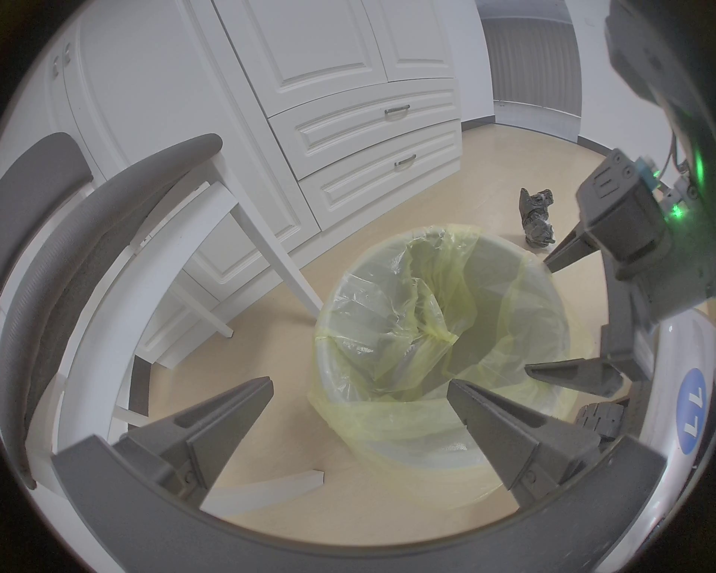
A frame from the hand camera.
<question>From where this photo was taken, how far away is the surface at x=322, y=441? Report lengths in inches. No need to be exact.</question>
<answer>Around 12 in.</answer>
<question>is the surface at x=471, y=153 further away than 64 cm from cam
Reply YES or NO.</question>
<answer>YES.</answer>
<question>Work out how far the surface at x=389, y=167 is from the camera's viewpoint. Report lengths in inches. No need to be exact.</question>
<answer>24 in or so.</answer>
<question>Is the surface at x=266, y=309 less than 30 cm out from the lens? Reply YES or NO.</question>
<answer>NO.</answer>
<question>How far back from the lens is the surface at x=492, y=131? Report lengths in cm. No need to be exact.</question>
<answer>Roughly 127 cm from the viewpoint.</answer>
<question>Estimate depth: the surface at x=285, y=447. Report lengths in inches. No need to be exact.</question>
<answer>Around 12 in.</answer>
